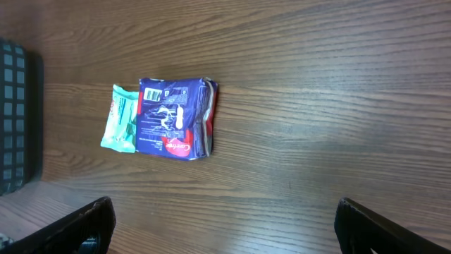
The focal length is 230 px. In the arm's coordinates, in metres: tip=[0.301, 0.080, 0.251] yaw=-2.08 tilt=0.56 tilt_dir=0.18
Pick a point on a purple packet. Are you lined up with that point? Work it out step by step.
Purple packet: at (176, 103)
Going straight down, the gripper lands at: (289, 149)
Gap right in the image ≈ -0.160 m
Gap up in the image ≈ 0.067 m
Image right, in the arm's axes = (cos(yaw), sin(yaw)) = (cos(-2.08), sin(-2.08)) = (-0.487, -0.873)
Image up, in the arm's axes = (-sin(yaw), cos(yaw)) = (0.873, -0.487)
Move = gap right × image right + gap up × image up = -0.160 × (-0.487, -0.873) + 0.067 × (0.873, -0.487) = (0.136, 0.107) m
Goal = tip + move = (0.301, 0.080) + (0.136, 0.107) = (0.437, 0.187) m
Distance to move = √(0.136² + 0.107²) = 0.173 m
Lined up (within 0.02 m)? 0.173 ≥ 0.02, so no
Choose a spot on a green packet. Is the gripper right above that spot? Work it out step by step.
Green packet: at (118, 140)
Going straight down, the gripper lands at: (289, 149)
Gap right in the image ≈ -0.308 m
Gap up in the image ≈ 0.006 m
Image right, in the arm's axes = (cos(yaw), sin(yaw)) = (cos(-2.08), sin(-2.08)) = (-0.487, -0.873)
Image up, in the arm's axes = (-sin(yaw), cos(yaw)) = (0.873, -0.487)
Move = gap right × image right + gap up × image up = -0.308 × (-0.487, -0.873) + 0.006 × (0.873, -0.487) = (0.155, 0.266) m
Goal = tip + move = (0.301, 0.080) + (0.155, 0.266) = (0.456, 0.346) m
Distance to move = √(0.155² + 0.266²) = 0.308 m
Lined up (within 0.02 m)? 0.308 ≥ 0.02, so no
